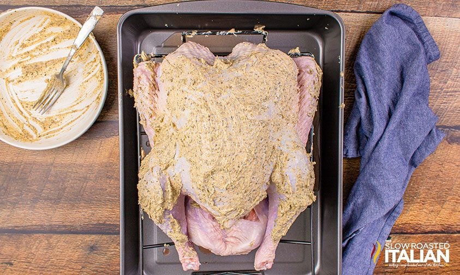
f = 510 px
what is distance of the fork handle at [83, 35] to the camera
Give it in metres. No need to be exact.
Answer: 0.79
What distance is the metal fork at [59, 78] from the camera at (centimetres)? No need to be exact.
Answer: 82
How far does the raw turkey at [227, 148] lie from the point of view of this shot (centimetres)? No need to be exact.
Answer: 66
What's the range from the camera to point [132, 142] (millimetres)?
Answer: 802
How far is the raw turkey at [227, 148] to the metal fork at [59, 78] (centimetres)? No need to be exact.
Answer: 33
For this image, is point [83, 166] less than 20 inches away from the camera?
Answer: no
